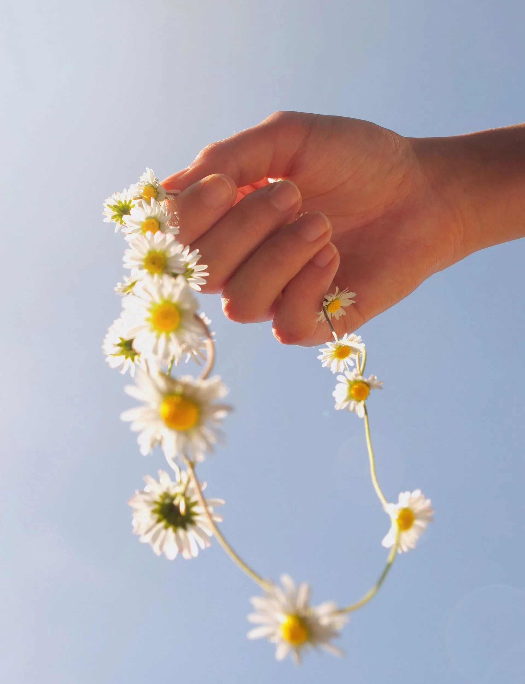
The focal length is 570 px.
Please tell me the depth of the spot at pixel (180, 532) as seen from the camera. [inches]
7.2
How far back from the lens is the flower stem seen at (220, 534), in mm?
145
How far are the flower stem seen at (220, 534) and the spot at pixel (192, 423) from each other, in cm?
3.3
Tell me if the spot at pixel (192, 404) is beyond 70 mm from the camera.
yes
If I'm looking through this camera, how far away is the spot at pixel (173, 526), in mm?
184
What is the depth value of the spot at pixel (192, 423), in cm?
16.3
